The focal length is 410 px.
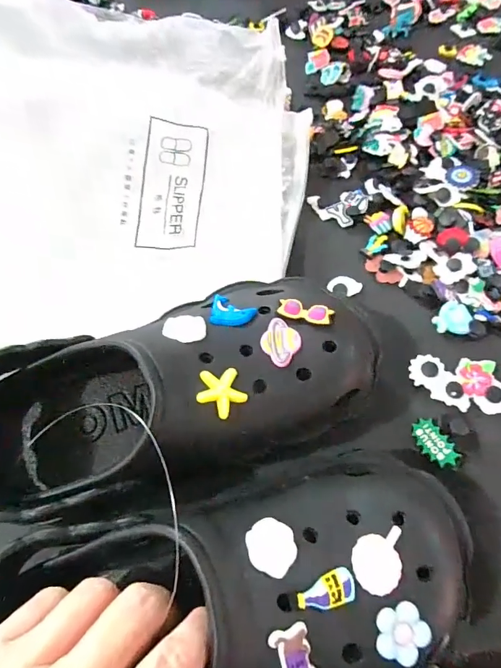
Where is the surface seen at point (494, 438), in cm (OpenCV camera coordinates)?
(16.5, 7.0, 28.0)

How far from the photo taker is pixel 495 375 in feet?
0.95

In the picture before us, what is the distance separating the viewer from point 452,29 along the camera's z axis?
49.3 centimetres

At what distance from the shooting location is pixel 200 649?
6.00 inches

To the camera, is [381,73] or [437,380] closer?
[437,380]

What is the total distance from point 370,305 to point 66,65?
0.33 meters

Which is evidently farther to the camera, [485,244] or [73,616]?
[485,244]

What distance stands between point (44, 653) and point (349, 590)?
120 millimetres

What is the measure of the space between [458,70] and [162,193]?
36.1 cm

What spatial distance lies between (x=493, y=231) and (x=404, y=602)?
0.948 feet

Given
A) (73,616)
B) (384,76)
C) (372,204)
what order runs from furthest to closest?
1. (384,76)
2. (372,204)
3. (73,616)

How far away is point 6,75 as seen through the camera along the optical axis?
34.0cm

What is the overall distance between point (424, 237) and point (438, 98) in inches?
7.34

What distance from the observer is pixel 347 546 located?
0.624 feet

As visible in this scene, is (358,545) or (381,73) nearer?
(358,545)

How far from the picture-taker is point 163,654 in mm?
146

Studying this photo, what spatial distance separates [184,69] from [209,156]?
3.45 inches

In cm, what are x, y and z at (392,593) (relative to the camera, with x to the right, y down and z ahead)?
(6.2, 11.4, 18.1)

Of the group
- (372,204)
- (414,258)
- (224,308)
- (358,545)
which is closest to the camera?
(358,545)

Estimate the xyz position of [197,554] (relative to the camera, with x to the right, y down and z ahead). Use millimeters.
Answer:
(-21, 88, 166)

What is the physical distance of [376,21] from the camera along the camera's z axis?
50.3 centimetres

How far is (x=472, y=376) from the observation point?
0.29 metres

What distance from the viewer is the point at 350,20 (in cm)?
50.6
